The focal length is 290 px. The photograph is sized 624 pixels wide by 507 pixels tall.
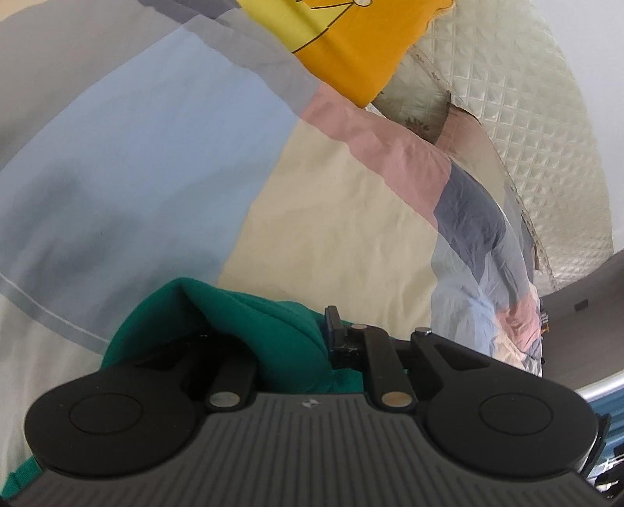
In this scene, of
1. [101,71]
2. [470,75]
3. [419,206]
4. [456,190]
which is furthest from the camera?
[470,75]

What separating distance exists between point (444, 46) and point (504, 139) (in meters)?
0.261

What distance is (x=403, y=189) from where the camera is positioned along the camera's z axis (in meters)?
0.278

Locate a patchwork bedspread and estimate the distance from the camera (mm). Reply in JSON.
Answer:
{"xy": [136, 155], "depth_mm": 121}

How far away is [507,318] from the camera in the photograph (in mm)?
413

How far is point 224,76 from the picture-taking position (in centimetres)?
17.6

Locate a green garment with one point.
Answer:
(268, 330)

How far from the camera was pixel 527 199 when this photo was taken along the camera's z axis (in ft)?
2.045

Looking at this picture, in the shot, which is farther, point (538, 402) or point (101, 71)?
point (101, 71)

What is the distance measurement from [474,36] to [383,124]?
1.256 ft

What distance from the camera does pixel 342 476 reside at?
0.126 ft

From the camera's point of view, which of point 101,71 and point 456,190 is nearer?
point 101,71

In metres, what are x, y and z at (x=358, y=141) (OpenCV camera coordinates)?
(0.044, -0.097, 0.259)

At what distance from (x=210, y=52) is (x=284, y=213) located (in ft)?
0.455

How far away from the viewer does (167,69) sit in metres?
0.146

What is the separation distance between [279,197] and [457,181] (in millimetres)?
272

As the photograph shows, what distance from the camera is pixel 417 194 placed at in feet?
0.963

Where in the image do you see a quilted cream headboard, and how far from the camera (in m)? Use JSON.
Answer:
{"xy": [527, 137], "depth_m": 0.523}

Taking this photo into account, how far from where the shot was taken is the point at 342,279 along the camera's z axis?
0.187 meters

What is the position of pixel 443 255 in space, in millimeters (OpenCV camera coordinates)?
(141, 11, 290)
